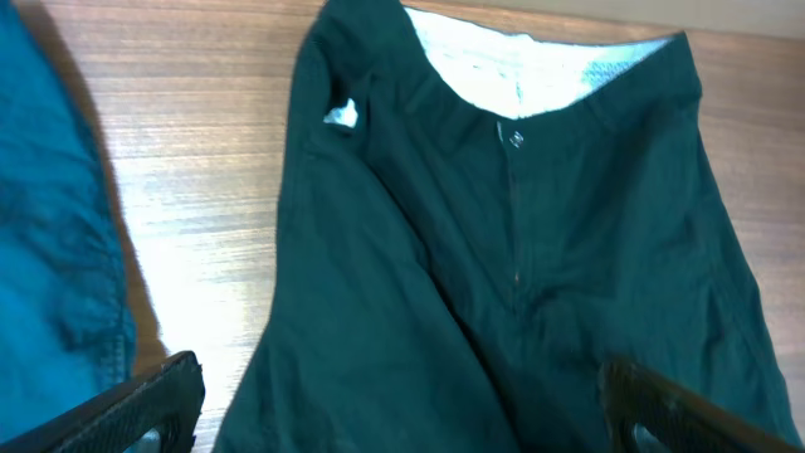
<question>Align with the dark blue garment at (66, 315): left or right?</question>
<answer>I'd say left.</answer>
<question>How far must you still advance to be level with the dark blue garment at (66, 315)?</question>
<answer>13.3 cm ahead.</answer>
